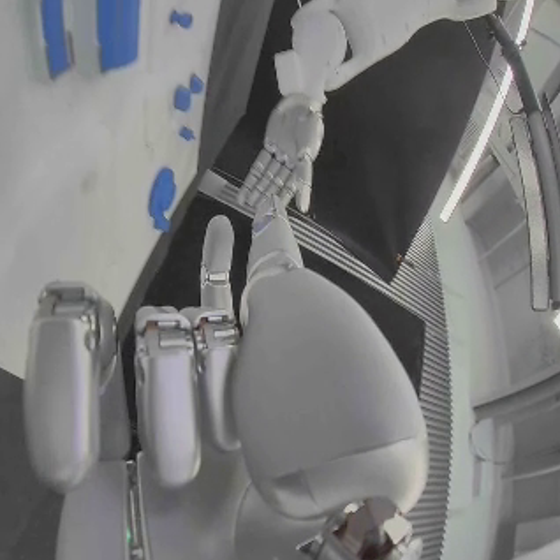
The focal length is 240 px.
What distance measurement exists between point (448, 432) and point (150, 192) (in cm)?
165.9

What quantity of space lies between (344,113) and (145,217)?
859mm

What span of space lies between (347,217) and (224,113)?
28.77 inches

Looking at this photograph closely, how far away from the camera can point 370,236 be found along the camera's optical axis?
3.741 ft

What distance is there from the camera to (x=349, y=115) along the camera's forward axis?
858 millimetres

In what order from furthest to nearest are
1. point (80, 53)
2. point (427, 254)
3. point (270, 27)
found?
point (427, 254) → point (270, 27) → point (80, 53)

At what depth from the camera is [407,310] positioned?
4.089ft

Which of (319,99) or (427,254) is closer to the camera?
(319,99)

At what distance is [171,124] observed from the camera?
0.864 feet

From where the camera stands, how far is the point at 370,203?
1.050 meters

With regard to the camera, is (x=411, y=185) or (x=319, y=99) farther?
(x=411, y=185)

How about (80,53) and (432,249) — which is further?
(432,249)

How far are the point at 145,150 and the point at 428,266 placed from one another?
1.852 metres

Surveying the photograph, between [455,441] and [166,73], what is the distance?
1801 mm

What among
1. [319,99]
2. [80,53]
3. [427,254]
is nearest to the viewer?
[80,53]

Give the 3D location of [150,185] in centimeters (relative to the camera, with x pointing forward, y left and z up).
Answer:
(27.4, 16.9, 10.1)

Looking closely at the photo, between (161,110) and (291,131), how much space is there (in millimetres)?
180

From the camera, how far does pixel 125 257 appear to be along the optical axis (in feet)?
0.872

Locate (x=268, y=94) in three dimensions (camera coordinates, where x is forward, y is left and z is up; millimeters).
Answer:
(760, 33, 540)

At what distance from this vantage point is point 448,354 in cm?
132.7

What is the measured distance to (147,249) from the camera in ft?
1.110

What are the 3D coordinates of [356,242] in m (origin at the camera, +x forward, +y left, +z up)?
(1.163, -0.388, 0.152)

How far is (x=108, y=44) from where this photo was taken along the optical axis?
91 millimetres
